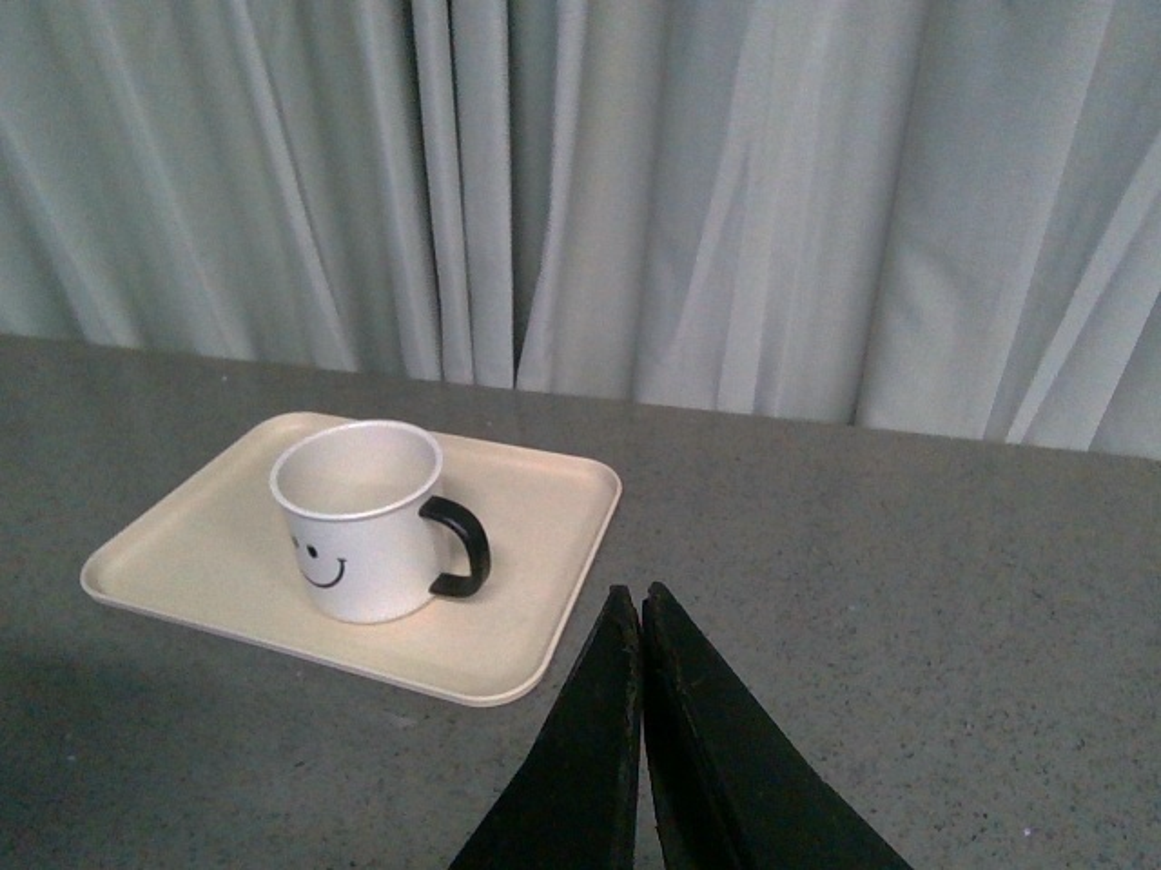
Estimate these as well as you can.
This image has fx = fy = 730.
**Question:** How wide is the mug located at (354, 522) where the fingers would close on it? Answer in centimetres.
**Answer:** 7.9 cm.

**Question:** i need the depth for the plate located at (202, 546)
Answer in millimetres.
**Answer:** 479 mm.

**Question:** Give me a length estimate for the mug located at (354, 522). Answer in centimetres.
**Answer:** 12.0 cm.

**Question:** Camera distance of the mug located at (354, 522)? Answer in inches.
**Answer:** 14.3 in.

